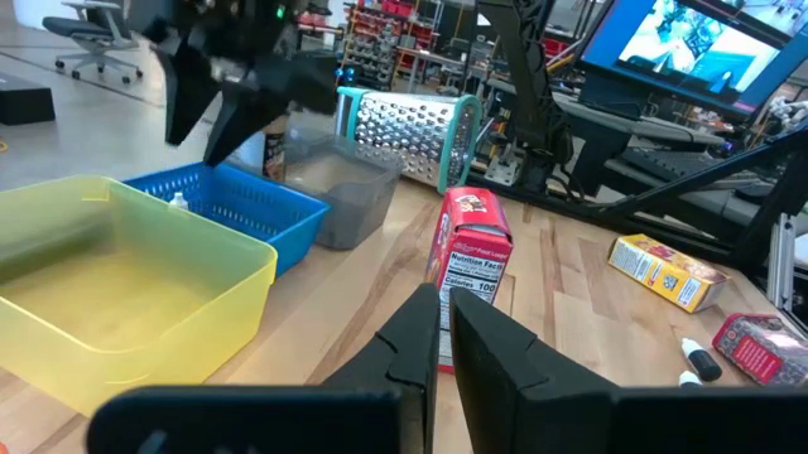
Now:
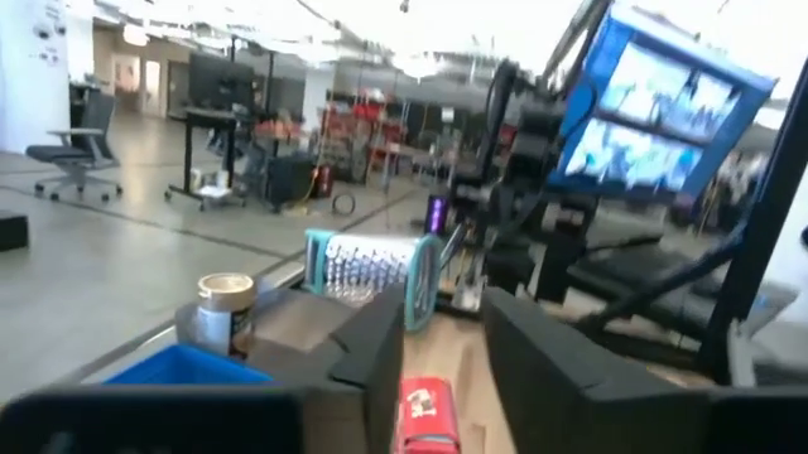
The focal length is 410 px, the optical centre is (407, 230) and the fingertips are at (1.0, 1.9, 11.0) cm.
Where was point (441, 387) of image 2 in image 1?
[490, 196]
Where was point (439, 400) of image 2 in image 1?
[489, 203]
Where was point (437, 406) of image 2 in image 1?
[487, 207]
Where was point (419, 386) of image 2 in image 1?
[468, 193]
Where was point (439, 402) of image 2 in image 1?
[488, 204]
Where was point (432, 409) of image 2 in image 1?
[482, 208]
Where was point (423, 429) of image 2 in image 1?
[473, 219]
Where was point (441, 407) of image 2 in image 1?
[491, 208]
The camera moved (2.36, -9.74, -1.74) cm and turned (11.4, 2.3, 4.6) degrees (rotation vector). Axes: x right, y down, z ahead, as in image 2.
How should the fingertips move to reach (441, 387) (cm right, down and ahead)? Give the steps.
Match in image 1: (490, 196)
Lens distortion: small
With the camera's turn undone = (490, 196) rotated by (-11.4, -2.3, -4.6) degrees = (473, 272)
Disparity in y = 272 - 387 = -115 px
Pixels from centre = 272 - 230 = 42 px
Depth = (focal length * move down - pixels from centre * move ahead) / disparity = (410 * (-9.74) - 42 * (-1.74)) / (-115) = (-3993.4 - (-73.08)) / (-115) = -3920.32 / (-115) = 34.1 cm
Right of the camera = (x - centre x) * depth / focal length = (441 - 407) * 34.1 / 410 = 2.8 cm
Down from the camera = (y - centre y) * depth / focal length = (387 - 230) * 34.1 / 410 = 13.1 cm
From the fingertips = (right, down, depth) - fingertips = (2.8, 13.1, 34.1) - (1.0, 1.9, 11.0) = (1.8, 11.2, 23.1) cm
Between the fingers? no
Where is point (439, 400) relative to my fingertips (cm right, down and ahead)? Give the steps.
Match in image 1: (489, 203)
Lens distortion: small
With the camera's turn undone = (489, 203) rotated by (-11.4, -2.3, -4.6) degrees = (473, 279)
Disparity in y = 279 - 400 = -121 px
Pixels from centre = 279 - 230 = 49 px
Depth = (focal length * move down - pixels from centre * move ahead) / disparity = (410 * (-9.74) - 49 * (-1.74)) / (-121) = (-3993.4 - (-85.26)) / (-121) = -3908.14 / (-121) = 32.3 cm
Right of the camera = (x - centre x) * depth / focal length = (439 - 407) * 32.3 / 410 = 2.5 cm
Down from the camera = (y - centre y) * depth / focal length = (400 - 230) * 32.3 / 410 = 13.4 cm
From the fingertips = (right, down, depth) - fingertips = (2.5, 13.4, 32.3) - (1.0, 1.9, 11.0) = (1.5, 11.5, 21.3) cm
Between the fingers? no
